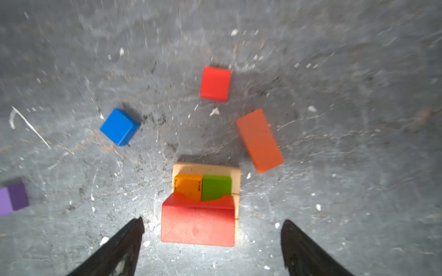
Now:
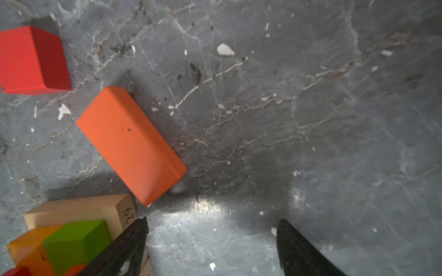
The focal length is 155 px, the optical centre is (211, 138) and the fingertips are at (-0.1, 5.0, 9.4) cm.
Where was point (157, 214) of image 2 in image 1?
[252, 184]
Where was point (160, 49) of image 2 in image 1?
[281, 99]
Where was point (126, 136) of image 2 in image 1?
[263, 134]
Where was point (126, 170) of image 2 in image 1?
[257, 151]
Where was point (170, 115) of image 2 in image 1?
[277, 130]
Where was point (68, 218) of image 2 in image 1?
[207, 172]
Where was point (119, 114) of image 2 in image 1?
[262, 123]
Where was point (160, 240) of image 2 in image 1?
[248, 202]
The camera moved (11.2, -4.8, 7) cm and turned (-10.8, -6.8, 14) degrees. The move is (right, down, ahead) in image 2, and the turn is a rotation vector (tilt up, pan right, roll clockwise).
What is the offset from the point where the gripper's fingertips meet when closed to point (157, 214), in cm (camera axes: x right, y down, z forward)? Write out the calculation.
Same point in image 1: (252, 184)
Lens distortion: small
Corrected for the turn = (252, 184) rotated by (10.8, 6.8, -14) degrees = (277, 142)
Shift in x = 277 − 157 = 120 px
Pixels from centre = 277 − 211 = 66 px
Depth = (focal length × move right − pixels from centre × move ahead) / shift = (155 × 11.2 − 66 × 7) / 120 = (1736 − 462) / 120 = 1274 / 120 = 10.6 cm
Right of the camera ≈ -3.7 cm
Down from the camera ≈ 4.9 cm
Offset = (right, down, depth) − fingertips = (-3.7, 4.9, 10.6) − (-0.1, 5.0, 9.4) = (-3.6, -0.1, 1.2) cm
Between the fingers? maybe
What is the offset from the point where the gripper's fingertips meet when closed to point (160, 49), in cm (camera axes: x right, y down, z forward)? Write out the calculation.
Same point in image 1: (281, 99)
Lens distortion: small
Corrected for the turn = (281, 99) rotated by (10.8, 6.8, -14) degrees = (294, 41)
Shift in x = 294 − 160 = 134 px
Pixels from centre = 294 − 211 = 83 px
Depth = (focal length × move right − pixels from centre × move ahead) / shift = (155 × 11.2 − 83 × 7) / 134 = (1736 − 581) / 134 = 1155 / 134 = 8.6 cm
Right of the camera ≈ -2.8 cm
Down from the camera ≈ -4.7 cm
Offset = (right, down, depth) − fingertips = (-2.8, -4.7, 8.6) − (-0.1, 5.0, 9.4) = (-2.7, -9.7, -0.8) cm
Between the fingers? no
